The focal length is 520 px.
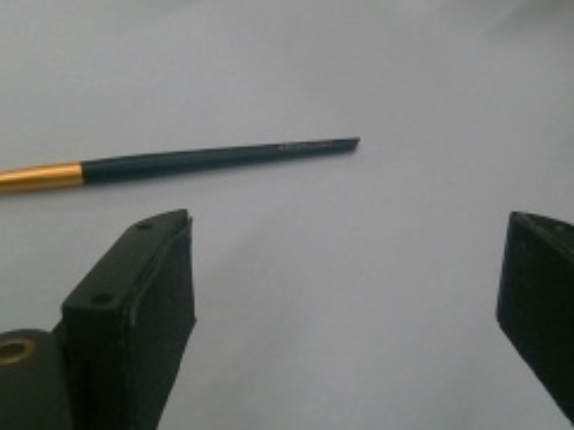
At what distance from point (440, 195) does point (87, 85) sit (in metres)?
0.149

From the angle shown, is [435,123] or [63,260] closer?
[63,260]

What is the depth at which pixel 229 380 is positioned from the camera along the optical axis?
158mm

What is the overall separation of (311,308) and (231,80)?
0.350 feet

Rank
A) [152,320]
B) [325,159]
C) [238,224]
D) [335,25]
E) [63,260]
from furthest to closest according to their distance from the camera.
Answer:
[335,25], [325,159], [238,224], [63,260], [152,320]

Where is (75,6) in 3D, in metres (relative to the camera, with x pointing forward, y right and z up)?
(0.227, -0.090, 0.088)

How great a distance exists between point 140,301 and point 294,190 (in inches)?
5.12

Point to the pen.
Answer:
(157, 164)

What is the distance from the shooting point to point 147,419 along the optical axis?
78mm

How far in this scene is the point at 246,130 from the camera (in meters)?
0.213

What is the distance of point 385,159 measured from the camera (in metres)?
0.224

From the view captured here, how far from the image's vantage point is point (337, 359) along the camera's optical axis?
170 mm

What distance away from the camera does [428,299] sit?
192mm

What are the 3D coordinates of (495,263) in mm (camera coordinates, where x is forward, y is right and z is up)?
(209, 85, -20)

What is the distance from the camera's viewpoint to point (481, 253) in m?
0.209

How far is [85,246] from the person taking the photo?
17.0 centimetres

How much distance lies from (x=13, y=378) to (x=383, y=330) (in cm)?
13.5
